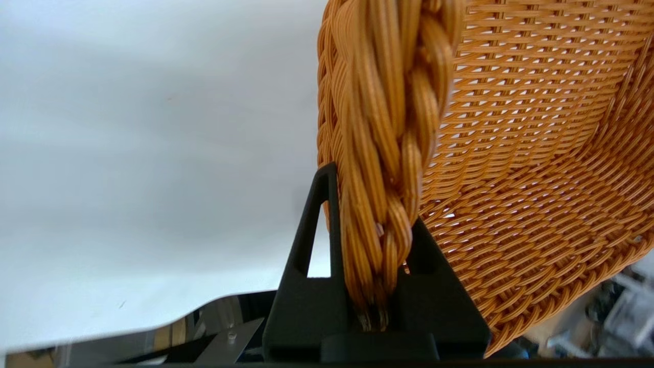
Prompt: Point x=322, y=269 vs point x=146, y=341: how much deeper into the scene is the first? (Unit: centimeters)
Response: 7.3 cm.

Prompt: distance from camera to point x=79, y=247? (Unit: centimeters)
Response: 20.8 cm.

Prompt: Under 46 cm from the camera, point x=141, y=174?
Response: Yes.

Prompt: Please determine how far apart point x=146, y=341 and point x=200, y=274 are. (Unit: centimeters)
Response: 6.8 cm.

